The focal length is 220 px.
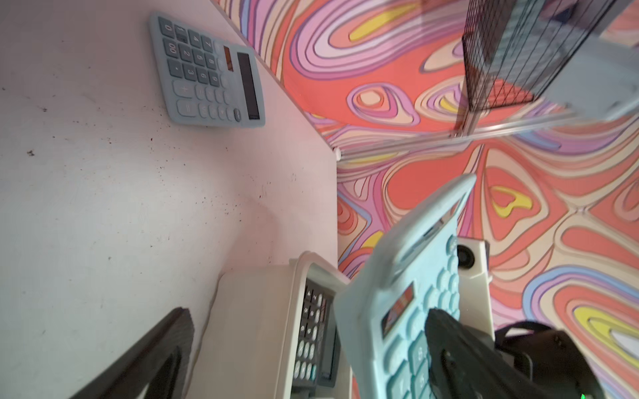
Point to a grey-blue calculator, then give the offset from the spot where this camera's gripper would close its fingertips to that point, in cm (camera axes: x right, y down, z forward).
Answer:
(207, 72), offset (-15.5, -20.8, 20.8)

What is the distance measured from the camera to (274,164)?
0.466 meters

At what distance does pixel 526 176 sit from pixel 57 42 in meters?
0.962

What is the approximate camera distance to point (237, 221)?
355 mm

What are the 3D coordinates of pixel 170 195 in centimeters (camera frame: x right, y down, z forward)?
(-17.6, -0.1, 26.2)

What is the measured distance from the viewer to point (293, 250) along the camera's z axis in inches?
19.80

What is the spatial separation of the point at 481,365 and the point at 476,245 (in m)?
0.172

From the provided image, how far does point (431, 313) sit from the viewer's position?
93mm

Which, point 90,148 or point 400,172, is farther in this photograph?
point 400,172

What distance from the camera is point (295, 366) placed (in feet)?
0.924

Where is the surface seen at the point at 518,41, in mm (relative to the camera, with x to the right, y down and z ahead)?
(223, -164, 252)

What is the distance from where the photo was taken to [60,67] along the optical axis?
18.7 centimetres

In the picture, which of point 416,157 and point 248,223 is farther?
point 416,157

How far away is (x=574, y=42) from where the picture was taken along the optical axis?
0.253m

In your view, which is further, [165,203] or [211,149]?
[211,149]

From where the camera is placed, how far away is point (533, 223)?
0.630 m

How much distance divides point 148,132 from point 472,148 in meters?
0.857

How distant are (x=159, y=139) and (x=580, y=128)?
3.334 feet
